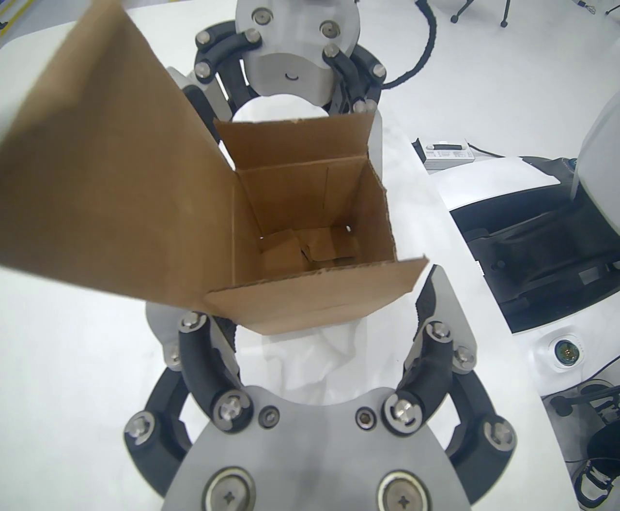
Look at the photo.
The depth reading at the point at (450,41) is 168 cm.
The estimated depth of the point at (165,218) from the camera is 6 cm.
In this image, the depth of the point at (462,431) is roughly 6 cm.
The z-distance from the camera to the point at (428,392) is 6 cm.
